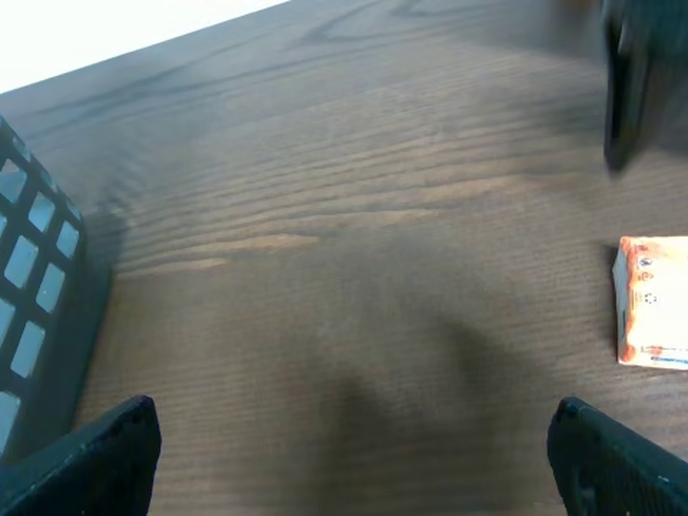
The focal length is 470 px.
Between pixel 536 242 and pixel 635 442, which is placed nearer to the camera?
pixel 635 442

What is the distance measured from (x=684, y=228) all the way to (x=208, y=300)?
0.258 meters

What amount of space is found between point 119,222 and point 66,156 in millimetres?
130

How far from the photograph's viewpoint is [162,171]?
0.368 metres

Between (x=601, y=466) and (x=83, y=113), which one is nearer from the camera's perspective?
(x=601, y=466)

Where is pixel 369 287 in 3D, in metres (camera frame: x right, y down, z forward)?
(0.014, 0.016, 0.255)

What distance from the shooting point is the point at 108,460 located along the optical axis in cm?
8.1

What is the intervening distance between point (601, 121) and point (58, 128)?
47.1 centimetres

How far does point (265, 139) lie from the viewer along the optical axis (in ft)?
1.174

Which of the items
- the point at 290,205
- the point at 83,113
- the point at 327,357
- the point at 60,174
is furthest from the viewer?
the point at 83,113

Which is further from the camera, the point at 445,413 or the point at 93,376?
the point at 93,376

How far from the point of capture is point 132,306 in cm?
29.1

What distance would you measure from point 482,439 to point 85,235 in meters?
0.249

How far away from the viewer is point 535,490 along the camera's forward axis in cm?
18.0

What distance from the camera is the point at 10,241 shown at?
0.721 ft

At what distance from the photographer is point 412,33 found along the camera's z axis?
394 millimetres

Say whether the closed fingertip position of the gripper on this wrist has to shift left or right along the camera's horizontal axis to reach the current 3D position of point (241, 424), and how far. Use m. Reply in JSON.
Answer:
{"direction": "left", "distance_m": 0.050}

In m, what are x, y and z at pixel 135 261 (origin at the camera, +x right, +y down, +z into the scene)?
(-0.140, 0.002, 0.314)

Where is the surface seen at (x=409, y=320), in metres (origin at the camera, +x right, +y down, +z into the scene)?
(0.033, 0.032, 0.237)

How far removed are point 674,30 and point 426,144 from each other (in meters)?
0.193

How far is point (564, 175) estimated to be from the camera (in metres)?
0.266

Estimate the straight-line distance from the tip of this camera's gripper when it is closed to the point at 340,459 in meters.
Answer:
0.124

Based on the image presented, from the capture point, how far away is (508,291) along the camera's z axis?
0.232m

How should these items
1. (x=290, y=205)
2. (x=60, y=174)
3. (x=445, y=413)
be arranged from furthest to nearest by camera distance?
(x=60, y=174) > (x=290, y=205) > (x=445, y=413)

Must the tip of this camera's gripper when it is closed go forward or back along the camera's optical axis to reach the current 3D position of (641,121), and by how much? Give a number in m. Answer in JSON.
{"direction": "forward", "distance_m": 0.046}

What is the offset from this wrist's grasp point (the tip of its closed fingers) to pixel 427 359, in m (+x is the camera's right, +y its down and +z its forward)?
(0.040, 0.014, 0.128)

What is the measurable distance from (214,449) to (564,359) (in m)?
0.168
